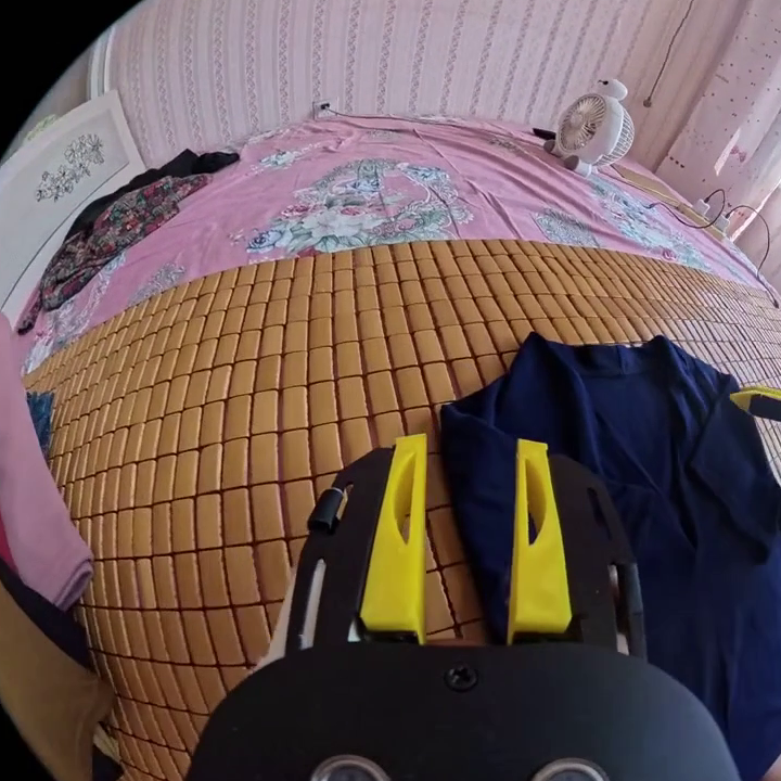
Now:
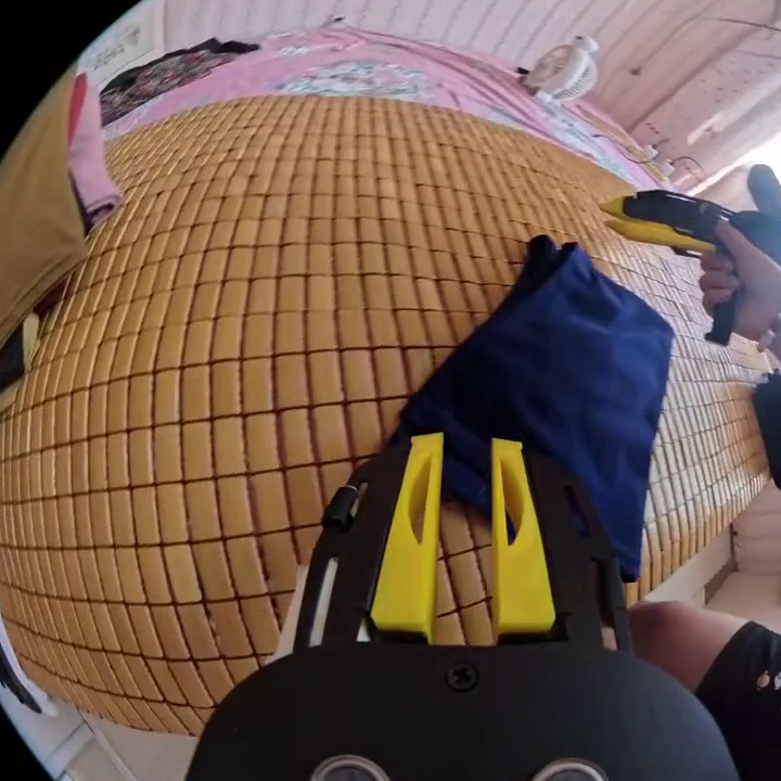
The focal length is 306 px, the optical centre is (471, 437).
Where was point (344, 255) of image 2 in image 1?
hidden
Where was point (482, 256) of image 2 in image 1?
hidden
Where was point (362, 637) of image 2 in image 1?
on the gripper
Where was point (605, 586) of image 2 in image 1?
on the gripper
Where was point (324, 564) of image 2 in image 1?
on the gripper
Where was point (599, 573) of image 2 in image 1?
on the gripper
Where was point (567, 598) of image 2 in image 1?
on the gripper
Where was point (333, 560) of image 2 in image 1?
on the gripper
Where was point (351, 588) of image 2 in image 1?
on the gripper
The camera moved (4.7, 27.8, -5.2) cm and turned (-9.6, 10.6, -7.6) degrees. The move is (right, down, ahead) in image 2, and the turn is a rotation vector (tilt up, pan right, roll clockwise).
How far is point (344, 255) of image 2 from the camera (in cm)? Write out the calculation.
Match in image 1: hidden, so can't triangulate
Depth by eye ≈ 21.0 cm
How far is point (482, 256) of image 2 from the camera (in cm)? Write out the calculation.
Match in image 1: hidden, so can't triangulate
Depth by eye ≈ 26.7 cm
